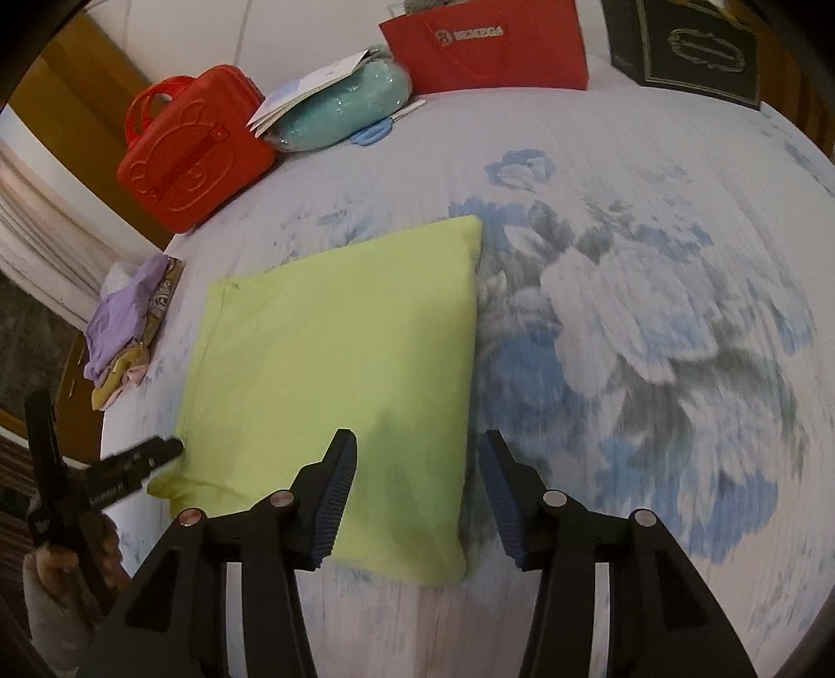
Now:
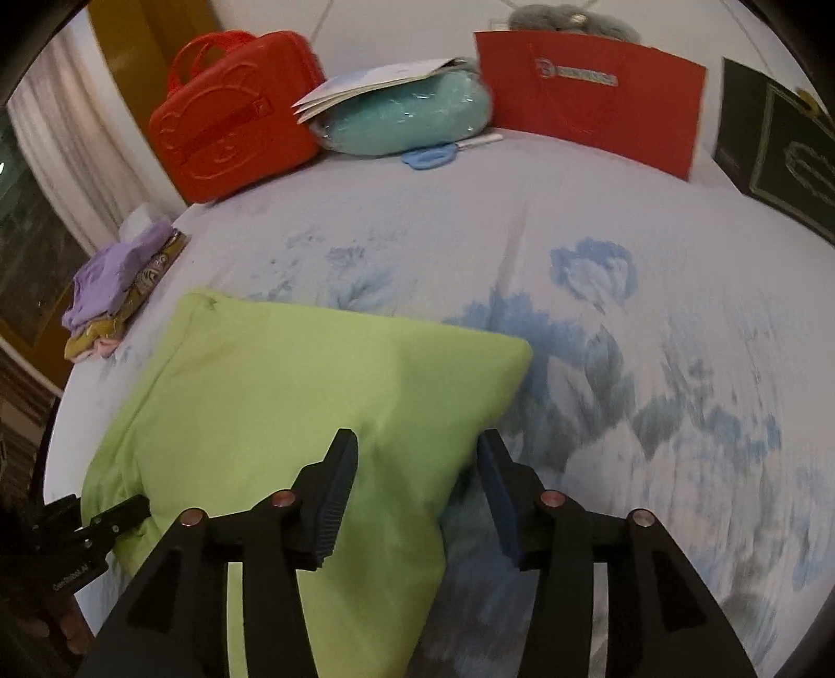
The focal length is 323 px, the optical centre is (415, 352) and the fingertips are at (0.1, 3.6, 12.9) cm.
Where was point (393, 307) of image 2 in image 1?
[381, 235]
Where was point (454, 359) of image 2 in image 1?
[435, 241]
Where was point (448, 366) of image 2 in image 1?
[432, 246]
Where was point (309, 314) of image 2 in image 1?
[321, 257]
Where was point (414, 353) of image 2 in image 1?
[405, 248]
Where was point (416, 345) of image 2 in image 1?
[405, 244]
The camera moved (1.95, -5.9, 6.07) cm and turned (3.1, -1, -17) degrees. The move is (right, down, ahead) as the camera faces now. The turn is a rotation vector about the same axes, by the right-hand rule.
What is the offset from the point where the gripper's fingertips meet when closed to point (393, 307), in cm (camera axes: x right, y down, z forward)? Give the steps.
In image 1: (381, 235)
Lens distortion: too large to triangulate
Depth: about 20.0 cm
Right of the camera = (x - centre x) * depth / focal length = (393 - 415) * 20.0 / 323 = -1.4 cm
Down from the camera = (y - centre y) * depth / focal length = (307 - 352) * 20.0 / 323 = -2.8 cm
Offset = (right, down, depth) - fingertips = (-1.4, -2.8, 20.0) - (0.1, 3.6, 12.9) = (-1.5, -6.4, 7.1) cm
Between the fingers? no
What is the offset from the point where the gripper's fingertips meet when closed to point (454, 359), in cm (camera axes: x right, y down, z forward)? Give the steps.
In image 1: (435, 241)
Lens distortion: small
With the camera's turn undone = (435, 241) rotated by (-3.1, 1, 17) degrees = (469, 271)
Parallax in y = 271 - 359 = -88 px
Pixels from centre = 271 - 352 = -81 px
Depth = (focal length * move down - pixels from centre * move ahead) / parallax = (323 * (-5.9) - (-81) * 6.07) / (-88) = (-1905.7 - (-491.67)) / (-88) = -1414.03 / (-88) = 16.1 cm
Right of the camera = (x - centre x) * depth / focal length = (454 - 415) * 16.1 / 323 = 1.9 cm
Down from the camera = (y - centre y) * depth / focal length = (359 - 352) * 16.1 / 323 = 0.3 cm
Offset = (right, down, depth) - fingertips = (1.9, 0.3, 16.1) - (0.1, 3.6, 12.9) = (1.8, -3.3, 3.2) cm
Between the fingers? no
